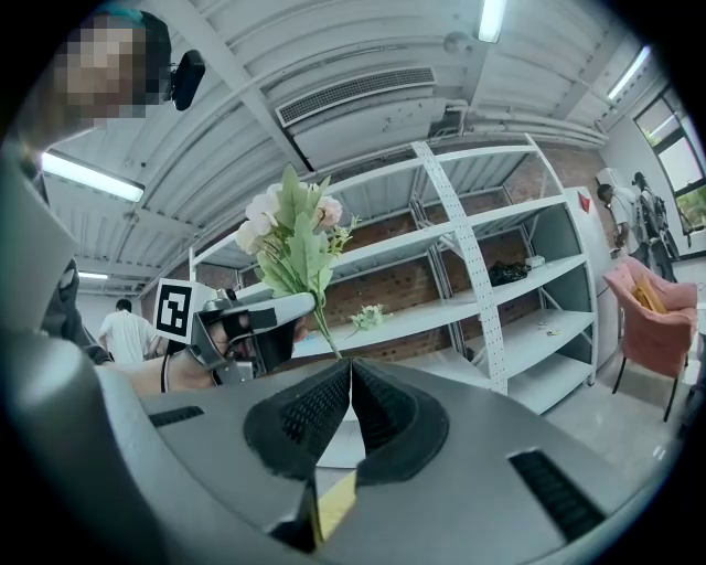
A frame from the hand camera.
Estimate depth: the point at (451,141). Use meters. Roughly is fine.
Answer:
about 1.38 meters
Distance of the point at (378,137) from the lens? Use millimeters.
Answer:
about 1290 millimeters
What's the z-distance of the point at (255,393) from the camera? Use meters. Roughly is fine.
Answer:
about 0.06 meters
